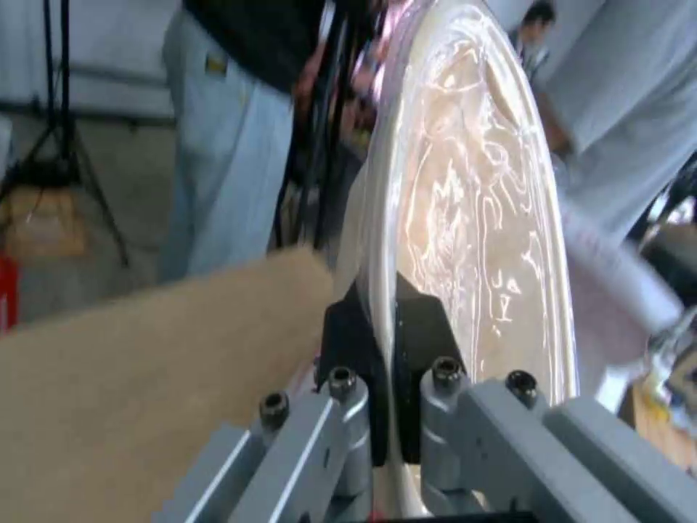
400 cm — is the surface at (x=33, y=99) closer than that to the camera? Reply YES or NO. YES
In this image, which is closer: the surface at (x=150, y=57) or the surface at (x=302, y=301)? Use a full sentence. In the depth comparison of the surface at (x=150, y=57) and the surface at (x=302, y=301), the closer one is the surface at (x=302, y=301).
Find the depth of the surface at (x=491, y=275). Use a full sentence. The distance from the camera to the surface at (x=491, y=275) is 19.6 cm.
Does the camera see the surface at (x=419, y=261) from a shorter distance than the surface at (x=227, y=286)? Reply YES or NO. YES
What distance separates the surface at (x=419, y=261) from the surface at (x=227, y=286)? Use a full sentence. Measured point to point, the surface at (x=419, y=261) and the surface at (x=227, y=286) are 46.7 cm apart.
Report the depth value at the surface at (x=151, y=166). Use a full sentence. Judging by eye, the surface at (x=151, y=166) is 215.4 cm from the camera.
How far do you reckon the surface at (x=491, y=275) is from the surface at (x=151, y=166)? Use a full sentence. The estimated distance from the surface at (x=151, y=166) to the surface at (x=491, y=275) is 239.3 cm.
